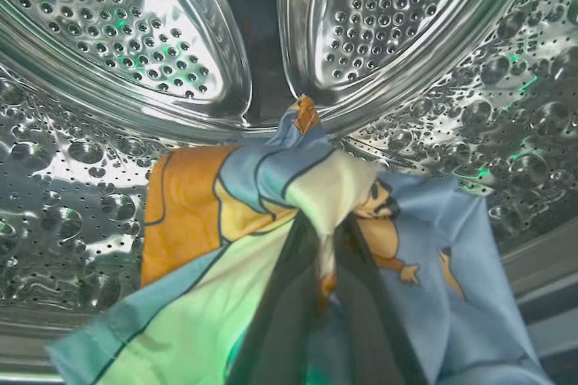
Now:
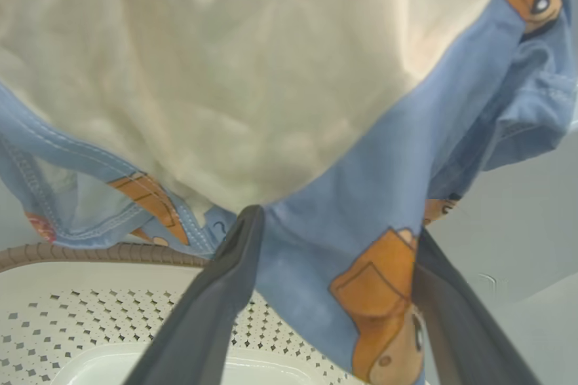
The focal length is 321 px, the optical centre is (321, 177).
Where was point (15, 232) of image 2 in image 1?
out of view
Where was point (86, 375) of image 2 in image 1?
out of view
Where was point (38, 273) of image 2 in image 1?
out of view
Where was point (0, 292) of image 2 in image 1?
out of view
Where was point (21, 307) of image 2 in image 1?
out of view
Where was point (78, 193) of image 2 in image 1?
out of view
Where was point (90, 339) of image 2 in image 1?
out of view
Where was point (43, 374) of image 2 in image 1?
out of view
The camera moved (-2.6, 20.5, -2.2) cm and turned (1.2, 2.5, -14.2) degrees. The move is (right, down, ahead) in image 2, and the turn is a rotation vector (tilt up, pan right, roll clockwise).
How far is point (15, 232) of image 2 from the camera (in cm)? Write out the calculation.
Match in image 1: out of view, so can't triangulate
Estimated depth: about 18.1 cm
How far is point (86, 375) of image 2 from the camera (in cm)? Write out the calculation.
Match in image 1: out of view, so can't triangulate
Estimated depth: about 26.1 cm
